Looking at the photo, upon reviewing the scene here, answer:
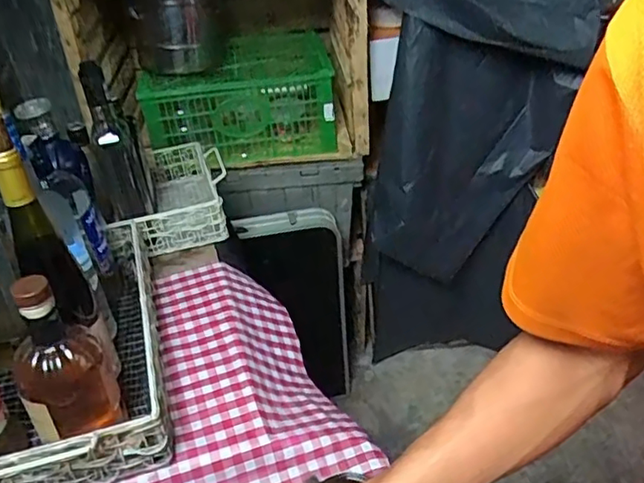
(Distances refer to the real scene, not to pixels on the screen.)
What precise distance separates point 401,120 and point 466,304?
0.547m

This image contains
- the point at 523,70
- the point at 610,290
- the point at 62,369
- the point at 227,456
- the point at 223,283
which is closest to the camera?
the point at 610,290

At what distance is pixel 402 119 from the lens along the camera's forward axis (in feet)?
4.005

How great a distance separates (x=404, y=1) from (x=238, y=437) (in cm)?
82.5

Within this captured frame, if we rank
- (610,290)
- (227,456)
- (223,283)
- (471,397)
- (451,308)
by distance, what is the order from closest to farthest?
(610,290) < (471,397) < (227,456) < (223,283) < (451,308)

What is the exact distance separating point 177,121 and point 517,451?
0.975m

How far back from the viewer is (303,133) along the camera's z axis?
1268mm

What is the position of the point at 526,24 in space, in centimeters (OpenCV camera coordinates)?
(37.6, -39.9, 107.1)

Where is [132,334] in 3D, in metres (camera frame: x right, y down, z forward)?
(-0.267, 0.132, 0.820)

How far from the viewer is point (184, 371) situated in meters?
0.744

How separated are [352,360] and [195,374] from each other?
90.8 centimetres

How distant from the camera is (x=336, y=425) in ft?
2.340

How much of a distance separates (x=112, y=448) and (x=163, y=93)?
769 millimetres

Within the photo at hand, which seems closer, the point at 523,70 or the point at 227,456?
the point at 227,456

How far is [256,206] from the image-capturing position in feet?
4.148

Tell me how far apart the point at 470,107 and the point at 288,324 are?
62.6 cm

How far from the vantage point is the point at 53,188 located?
73.7cm

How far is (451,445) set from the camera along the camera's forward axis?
424mm

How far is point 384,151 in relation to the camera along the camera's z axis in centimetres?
126.7

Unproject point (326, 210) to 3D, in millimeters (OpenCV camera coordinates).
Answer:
(11, -68, 1285)

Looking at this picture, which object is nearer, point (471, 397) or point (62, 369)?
point (471, 397)

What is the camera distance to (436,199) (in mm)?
1328
